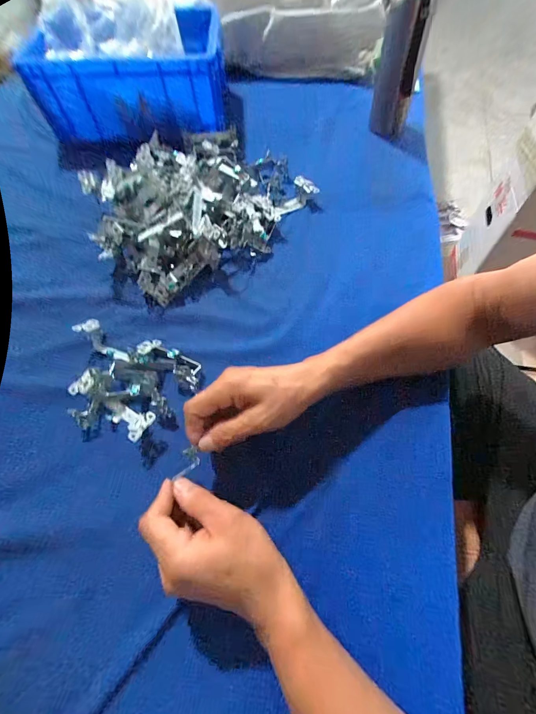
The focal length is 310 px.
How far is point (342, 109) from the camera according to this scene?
2.603ft

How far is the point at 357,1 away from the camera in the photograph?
660 millimetres

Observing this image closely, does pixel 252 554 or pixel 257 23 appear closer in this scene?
pixel 252 554

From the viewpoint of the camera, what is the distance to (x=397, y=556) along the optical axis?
0.31 metres

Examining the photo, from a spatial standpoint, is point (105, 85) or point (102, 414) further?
point (105, 85)

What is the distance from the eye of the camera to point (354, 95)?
2.545 feet

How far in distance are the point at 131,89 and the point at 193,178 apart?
245mm

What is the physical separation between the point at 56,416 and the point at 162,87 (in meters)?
0.59

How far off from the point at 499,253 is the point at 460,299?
834 mm

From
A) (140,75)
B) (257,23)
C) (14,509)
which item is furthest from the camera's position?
(257,23)

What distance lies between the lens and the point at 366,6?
0.69 meters

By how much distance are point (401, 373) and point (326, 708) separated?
11.46 inches

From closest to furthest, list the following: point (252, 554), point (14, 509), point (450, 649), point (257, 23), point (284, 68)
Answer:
point (252, 554)
point (450, 649)
point (14, 509)
point (257, 23)
point (284, 68)

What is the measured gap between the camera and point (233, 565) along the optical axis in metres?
0.22

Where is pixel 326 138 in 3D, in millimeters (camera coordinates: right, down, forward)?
(160, -581, 837)

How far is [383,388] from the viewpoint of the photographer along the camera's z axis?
0.35 m

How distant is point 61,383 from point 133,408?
0.09 metres

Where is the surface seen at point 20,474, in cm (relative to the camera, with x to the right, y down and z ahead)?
(-26.4, 12.8, 33.8)

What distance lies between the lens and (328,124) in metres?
0.82

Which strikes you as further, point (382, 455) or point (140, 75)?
point (140, 75)

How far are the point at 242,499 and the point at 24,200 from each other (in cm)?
66.0

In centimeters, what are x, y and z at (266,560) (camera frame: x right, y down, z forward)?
(-0.1, 16.1, 23.6)

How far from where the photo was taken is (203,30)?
2.181ft
